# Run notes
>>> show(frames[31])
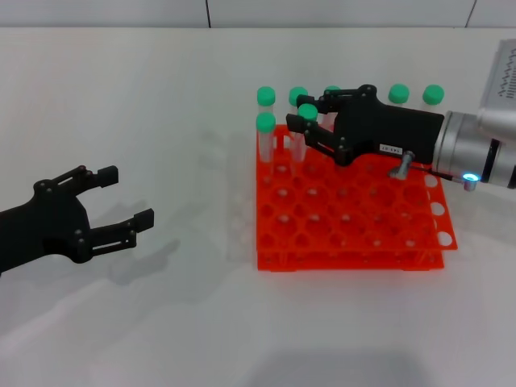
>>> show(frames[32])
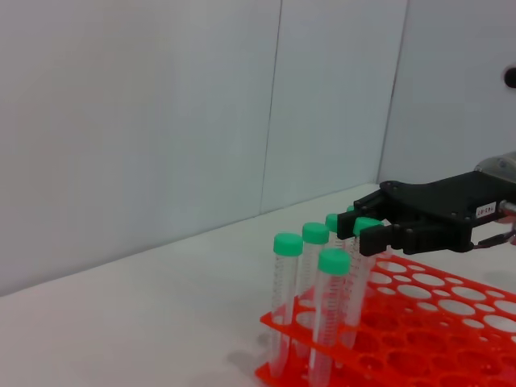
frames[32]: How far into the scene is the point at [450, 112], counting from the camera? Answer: 88.5 centimetres.
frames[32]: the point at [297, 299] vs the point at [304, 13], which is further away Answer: The point at [304, 13].
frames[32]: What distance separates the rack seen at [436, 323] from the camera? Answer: 39.2 centimetres.
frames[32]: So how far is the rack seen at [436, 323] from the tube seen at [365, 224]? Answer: 10.5 centimetres.
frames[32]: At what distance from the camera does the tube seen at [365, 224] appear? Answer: 36.3 centimetres.
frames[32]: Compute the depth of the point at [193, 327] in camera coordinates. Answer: 43.8 centimetres.
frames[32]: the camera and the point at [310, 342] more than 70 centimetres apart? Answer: Nope.
